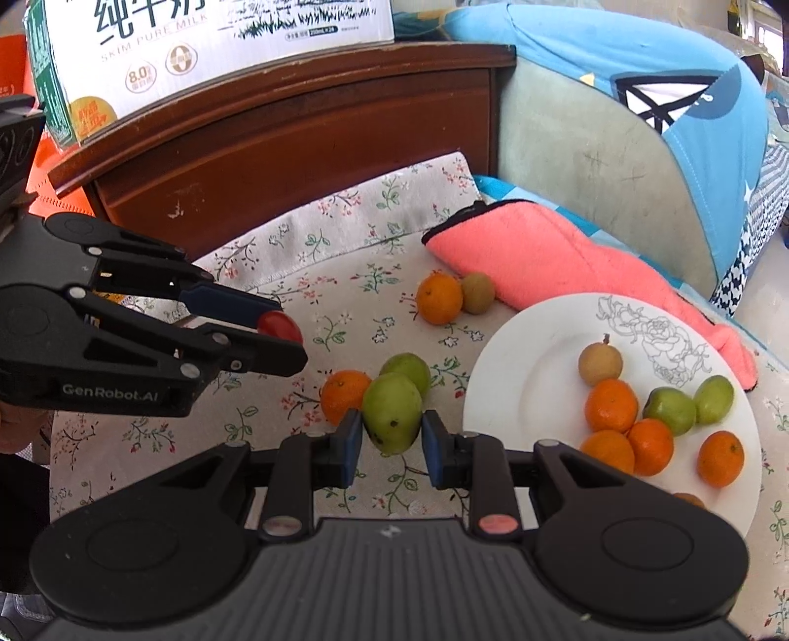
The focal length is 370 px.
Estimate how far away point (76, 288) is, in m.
0.10
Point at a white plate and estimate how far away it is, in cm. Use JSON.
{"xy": [527, 392], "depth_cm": 19.7}
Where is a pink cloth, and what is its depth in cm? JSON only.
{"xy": [535, 257], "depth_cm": 26.0}
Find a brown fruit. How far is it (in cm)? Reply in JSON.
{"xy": [601, 359], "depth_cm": 18.3}
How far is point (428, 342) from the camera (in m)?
0.24
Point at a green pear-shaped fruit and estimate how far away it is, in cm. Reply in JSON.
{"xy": [393, 399], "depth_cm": 14.0}
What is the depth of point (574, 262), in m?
0.25
